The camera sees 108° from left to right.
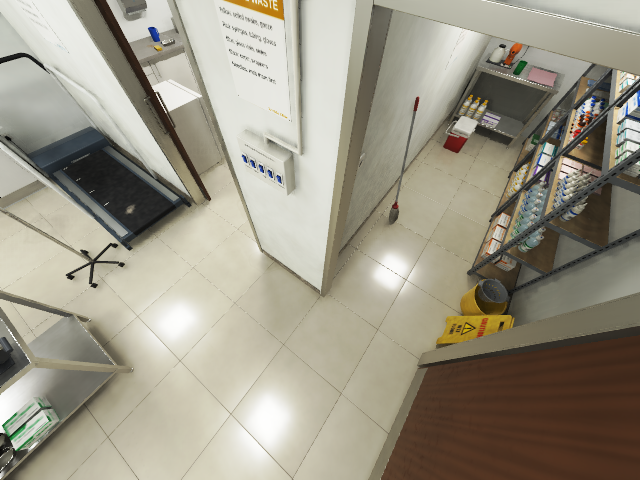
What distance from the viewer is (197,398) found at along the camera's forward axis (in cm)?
181.1

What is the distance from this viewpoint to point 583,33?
38.1 cm

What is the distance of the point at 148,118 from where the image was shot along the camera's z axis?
190.8cm

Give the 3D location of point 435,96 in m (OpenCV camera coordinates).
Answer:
(1.118, -1.389, 2.267)

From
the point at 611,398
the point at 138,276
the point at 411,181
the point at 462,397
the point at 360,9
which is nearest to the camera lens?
the point at 360,9

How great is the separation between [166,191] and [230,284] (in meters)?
1.385

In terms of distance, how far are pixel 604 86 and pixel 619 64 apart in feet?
12.996

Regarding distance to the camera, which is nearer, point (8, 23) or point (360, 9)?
point (360, 9)

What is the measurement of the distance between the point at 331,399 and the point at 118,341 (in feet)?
6.093

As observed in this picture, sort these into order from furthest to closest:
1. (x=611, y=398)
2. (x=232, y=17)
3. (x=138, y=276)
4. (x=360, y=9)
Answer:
(x=138, y=276) > (x=232, y=17) > (x=611, y=398) > (x=360, y=9)

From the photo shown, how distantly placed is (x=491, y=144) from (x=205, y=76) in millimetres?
4179

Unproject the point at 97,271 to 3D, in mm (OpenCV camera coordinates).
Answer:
(-2202, 312, 2317)

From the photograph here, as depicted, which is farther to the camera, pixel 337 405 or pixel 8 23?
pixel 8 23

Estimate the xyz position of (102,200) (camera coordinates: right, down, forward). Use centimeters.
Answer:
(-240.3, -43.6, 258.8)

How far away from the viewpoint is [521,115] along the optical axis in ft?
11.919

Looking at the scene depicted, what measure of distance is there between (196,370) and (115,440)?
0.624m

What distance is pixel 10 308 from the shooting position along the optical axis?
2105 millimetres

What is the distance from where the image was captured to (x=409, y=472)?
4.020ft

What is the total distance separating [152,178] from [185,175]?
2.217 feet

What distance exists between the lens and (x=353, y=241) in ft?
8.583

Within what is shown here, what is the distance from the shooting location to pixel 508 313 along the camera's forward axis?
7.056 feet

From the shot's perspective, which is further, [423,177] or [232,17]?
[423,177]

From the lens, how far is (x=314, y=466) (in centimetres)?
163.3
